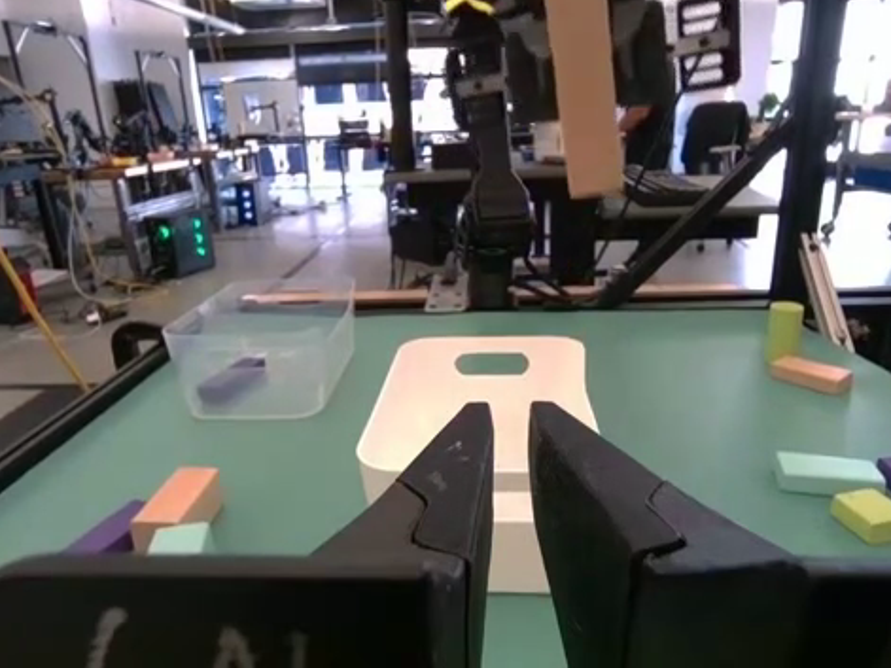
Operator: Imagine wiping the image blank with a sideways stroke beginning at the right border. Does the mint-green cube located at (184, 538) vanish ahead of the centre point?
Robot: no
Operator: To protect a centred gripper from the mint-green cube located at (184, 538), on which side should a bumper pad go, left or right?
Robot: left
